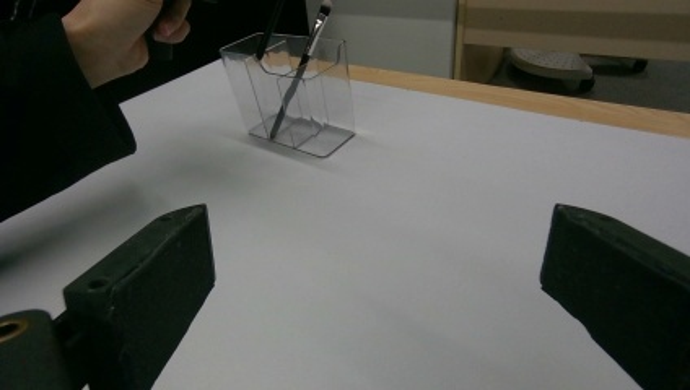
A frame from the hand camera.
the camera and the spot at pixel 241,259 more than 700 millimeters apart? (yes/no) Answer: No
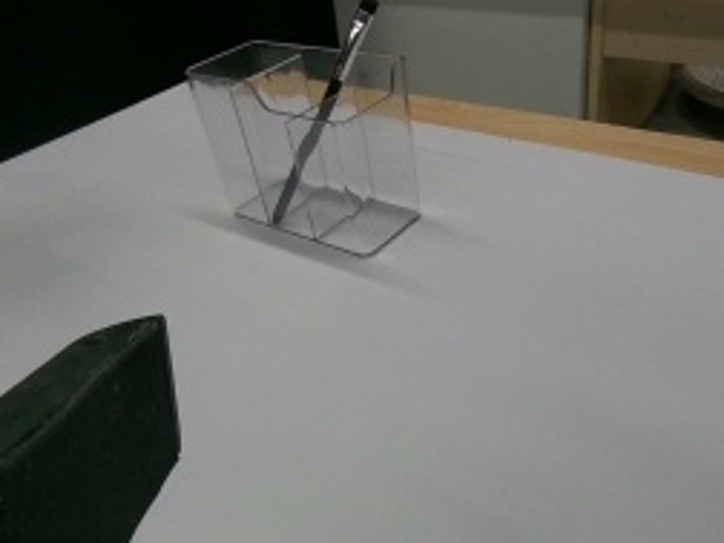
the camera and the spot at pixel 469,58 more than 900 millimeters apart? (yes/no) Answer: Yes
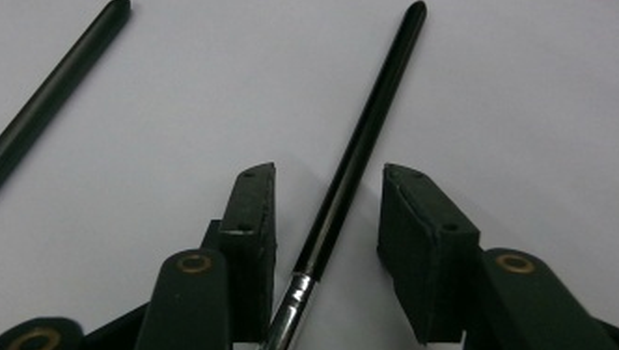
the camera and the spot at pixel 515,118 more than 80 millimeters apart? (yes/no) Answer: Yes
